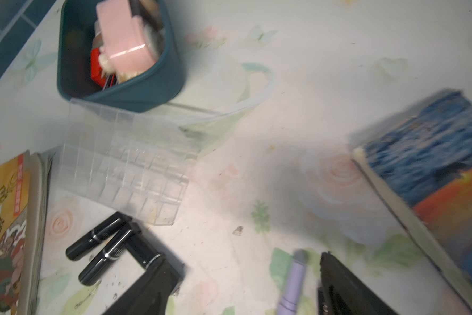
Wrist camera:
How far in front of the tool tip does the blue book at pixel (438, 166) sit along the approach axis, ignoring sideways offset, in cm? 10.3
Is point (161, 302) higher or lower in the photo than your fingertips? Lower.
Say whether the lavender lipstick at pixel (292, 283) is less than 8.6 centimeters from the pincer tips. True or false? False.
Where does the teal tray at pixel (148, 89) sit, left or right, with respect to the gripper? left
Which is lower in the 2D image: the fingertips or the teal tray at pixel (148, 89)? The fingertips.
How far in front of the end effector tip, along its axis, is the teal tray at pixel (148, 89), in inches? 7.8
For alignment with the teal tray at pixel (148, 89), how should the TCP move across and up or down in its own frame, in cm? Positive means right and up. (-12.9, 6.0)
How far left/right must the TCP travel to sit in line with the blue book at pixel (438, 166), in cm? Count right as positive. 20.4
